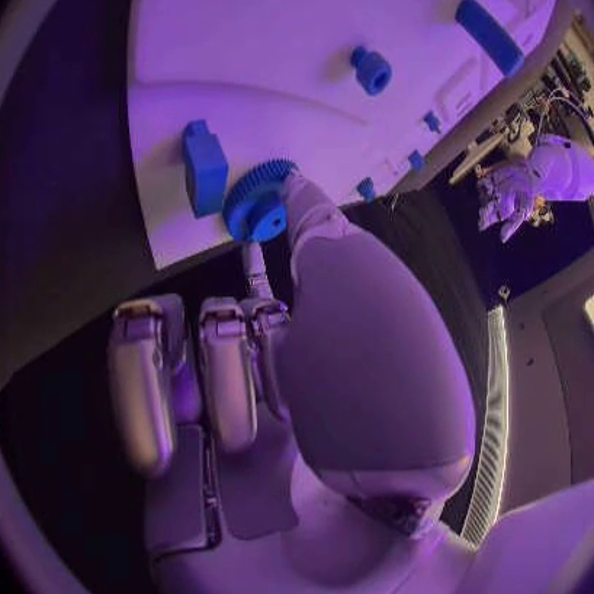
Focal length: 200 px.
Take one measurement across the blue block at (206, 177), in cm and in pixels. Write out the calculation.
Actual size ≈ 3.1 cm
Edges: (199, 121), (211, 213)
Size in the image = √((211 - 199)² + (213 - 121)²) = 93 px
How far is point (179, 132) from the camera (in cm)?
6.0
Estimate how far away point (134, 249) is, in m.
0.093
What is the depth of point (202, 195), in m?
0.063
